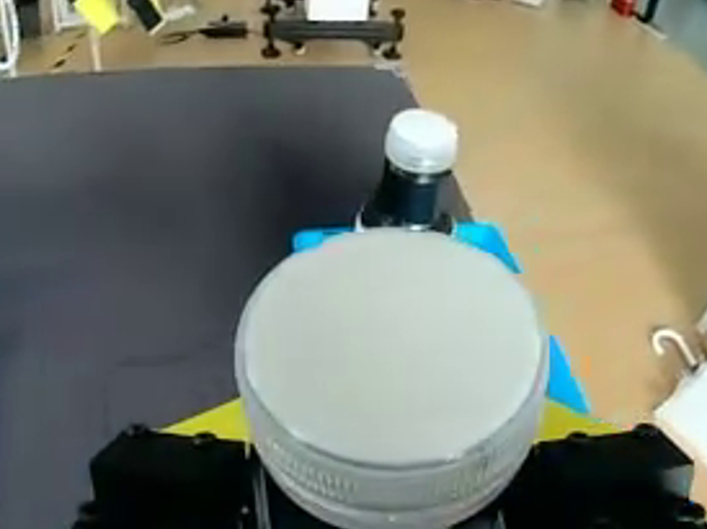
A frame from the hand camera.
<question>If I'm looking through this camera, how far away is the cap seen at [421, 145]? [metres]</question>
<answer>0.300 metres.</answer>
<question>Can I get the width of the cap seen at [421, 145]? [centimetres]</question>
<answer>4.0 centimetres.</answer>
